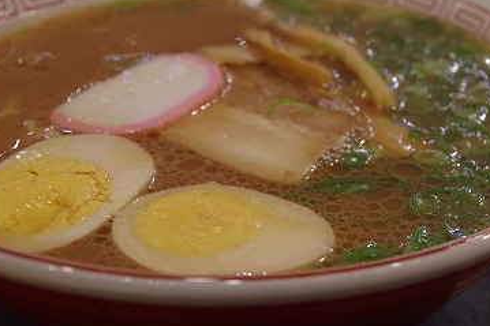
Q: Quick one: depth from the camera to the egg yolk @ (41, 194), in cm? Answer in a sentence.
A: The egg yolk @ (41, 194) lies at roughly 36.1 cm from the camera.
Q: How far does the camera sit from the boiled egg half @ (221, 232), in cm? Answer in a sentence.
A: Measured from the camera, the boiled egg half @ (221, 232) is 35.0 cm away.
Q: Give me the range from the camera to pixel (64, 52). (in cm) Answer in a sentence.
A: Along the camera's viewing axis, pixel (64, 52) is 44.8 cm out.
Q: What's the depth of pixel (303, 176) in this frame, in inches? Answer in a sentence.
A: Pixel (303, 176) has a depth from the camera of 15.3 in.
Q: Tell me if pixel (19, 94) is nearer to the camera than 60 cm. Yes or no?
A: Yes
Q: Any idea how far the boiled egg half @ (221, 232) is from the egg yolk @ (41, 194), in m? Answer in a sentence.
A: A straight line from the boiled egg half @ (221, 232) to the egg yolk @ (41, 194) would be 0.051 m long.
